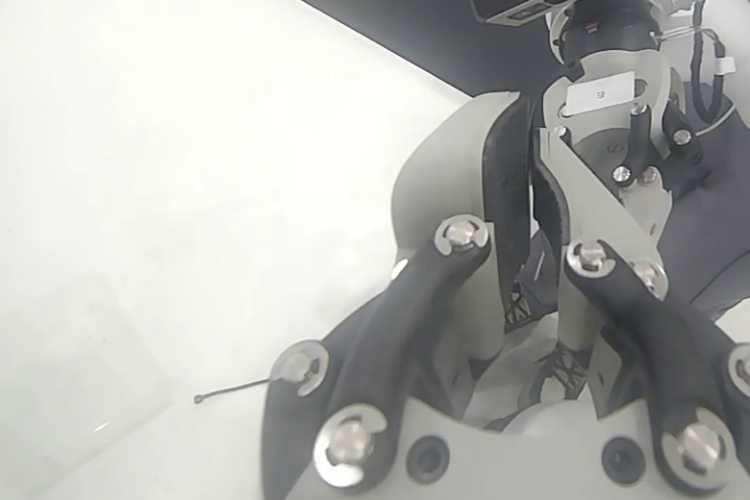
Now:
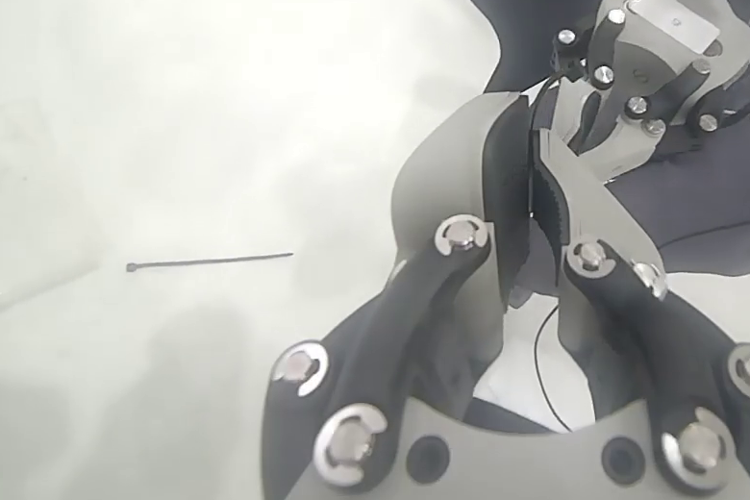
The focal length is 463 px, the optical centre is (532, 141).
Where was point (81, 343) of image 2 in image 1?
[164, 472]
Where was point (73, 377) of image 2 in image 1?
out of view
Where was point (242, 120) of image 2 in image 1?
[276, 252]
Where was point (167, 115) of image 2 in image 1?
[212, 263]
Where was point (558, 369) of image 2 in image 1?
hidden
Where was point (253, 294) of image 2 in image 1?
hidden
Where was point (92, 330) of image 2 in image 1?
[172, 459]
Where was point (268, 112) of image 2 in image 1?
[297, 239]
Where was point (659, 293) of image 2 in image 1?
on the gripper
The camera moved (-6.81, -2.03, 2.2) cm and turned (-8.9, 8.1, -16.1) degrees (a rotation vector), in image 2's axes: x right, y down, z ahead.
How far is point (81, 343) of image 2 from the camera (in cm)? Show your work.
In image 1: (164, 472)
Lens distortion: too large to triangulate
Depth by eye ≈ 23.6 cm
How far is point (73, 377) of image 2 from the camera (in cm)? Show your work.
In image 1: out of view, so can't triangulate
Depth by eye ≈ 22.9 cm
